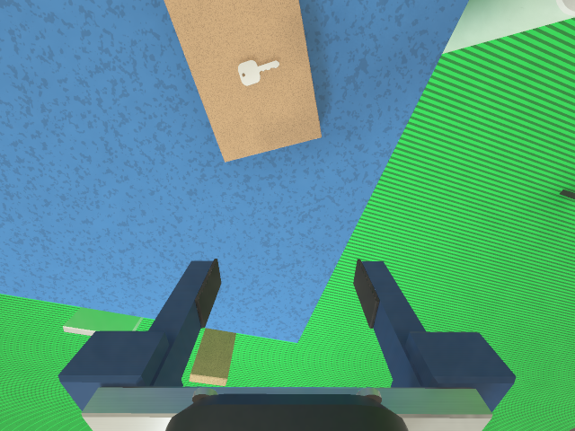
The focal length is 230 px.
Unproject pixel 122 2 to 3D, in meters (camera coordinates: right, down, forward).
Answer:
(-0.204, -0.264, 0.280)

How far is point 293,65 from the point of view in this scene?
0.941 ft

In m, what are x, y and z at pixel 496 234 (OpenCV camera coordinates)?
(1.331, 0.123, 1.445)

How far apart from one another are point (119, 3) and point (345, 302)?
179.5 centimetres

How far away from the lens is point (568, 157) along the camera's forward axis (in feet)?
4.02

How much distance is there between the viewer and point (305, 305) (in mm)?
533

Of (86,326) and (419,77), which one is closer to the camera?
(419,77)

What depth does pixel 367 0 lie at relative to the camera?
285mm

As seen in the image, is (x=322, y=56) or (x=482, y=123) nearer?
(x=322, y=56)

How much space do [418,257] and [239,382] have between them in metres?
1.96

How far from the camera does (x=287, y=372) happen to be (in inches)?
82.31

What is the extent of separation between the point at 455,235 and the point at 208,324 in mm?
1543

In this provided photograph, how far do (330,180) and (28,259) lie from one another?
61.2 cm

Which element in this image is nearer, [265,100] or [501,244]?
[265,100]

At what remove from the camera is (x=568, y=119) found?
1136 mm

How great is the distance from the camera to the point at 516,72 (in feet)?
3.40

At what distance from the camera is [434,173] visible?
4.096ft
